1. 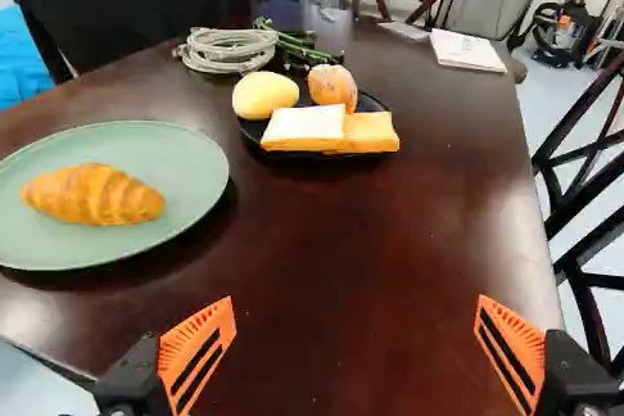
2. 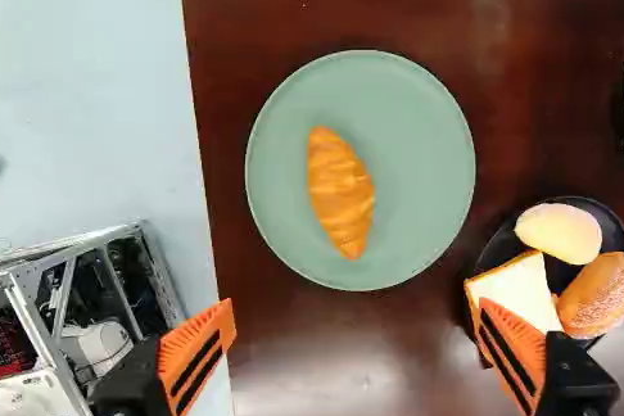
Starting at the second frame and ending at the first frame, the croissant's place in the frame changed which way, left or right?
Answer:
left
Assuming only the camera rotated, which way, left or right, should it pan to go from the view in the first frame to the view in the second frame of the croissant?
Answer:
left
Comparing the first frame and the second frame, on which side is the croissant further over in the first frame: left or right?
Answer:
left
